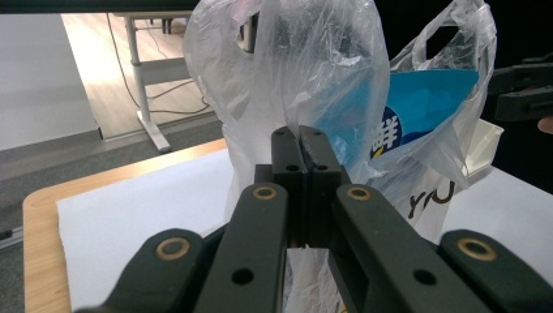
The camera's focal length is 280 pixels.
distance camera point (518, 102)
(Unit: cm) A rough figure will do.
23
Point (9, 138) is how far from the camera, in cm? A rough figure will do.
136
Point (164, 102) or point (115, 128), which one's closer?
point (115, 128)
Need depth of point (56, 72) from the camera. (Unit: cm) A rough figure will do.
134
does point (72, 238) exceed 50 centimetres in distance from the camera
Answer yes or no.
no
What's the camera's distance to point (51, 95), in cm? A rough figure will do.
138
